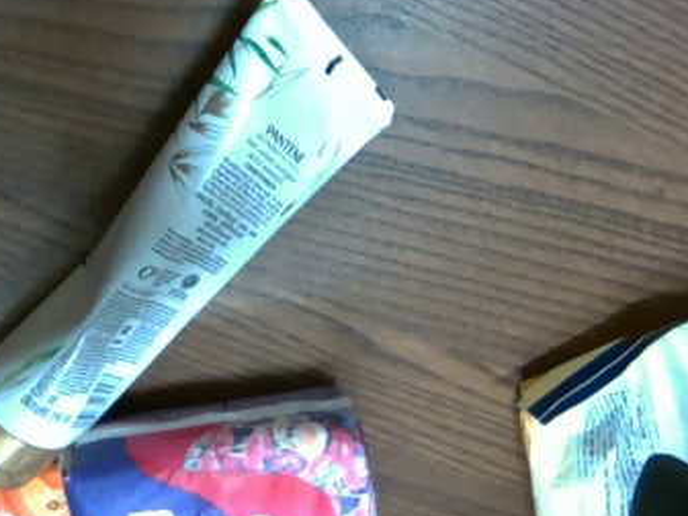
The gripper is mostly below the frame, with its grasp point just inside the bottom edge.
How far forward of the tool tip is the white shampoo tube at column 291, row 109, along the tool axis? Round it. Around 16 cm to go.
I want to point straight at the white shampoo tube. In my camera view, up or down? Up, in the camera frame.
